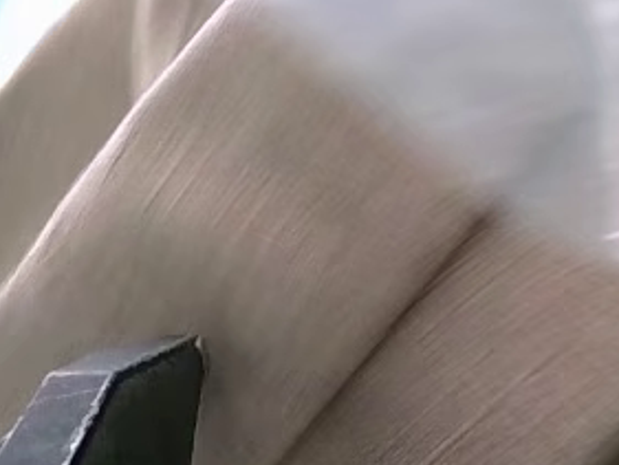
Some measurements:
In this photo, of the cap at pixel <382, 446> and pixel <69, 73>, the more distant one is pixel <69, 73>.
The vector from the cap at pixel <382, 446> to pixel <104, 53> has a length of 3.1 inches.
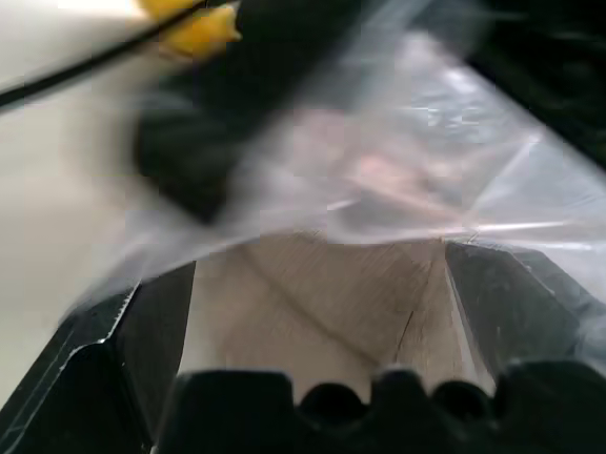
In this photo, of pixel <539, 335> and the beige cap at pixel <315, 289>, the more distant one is the beige cap at pixel <315, 289>.
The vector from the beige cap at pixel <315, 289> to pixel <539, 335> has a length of 3.5 inches.
